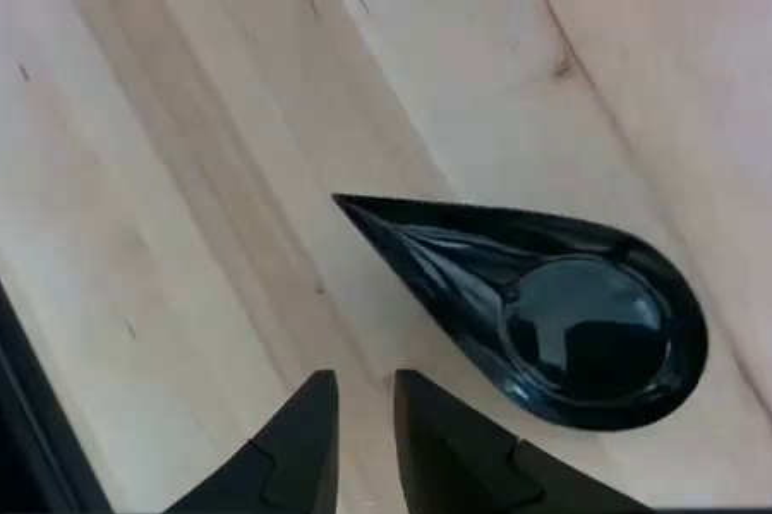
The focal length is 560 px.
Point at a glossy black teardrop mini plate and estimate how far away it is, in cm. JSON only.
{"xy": [561, 302], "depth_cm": 13.8}
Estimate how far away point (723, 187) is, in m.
0.140
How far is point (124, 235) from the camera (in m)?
0.175
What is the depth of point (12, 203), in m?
0.184
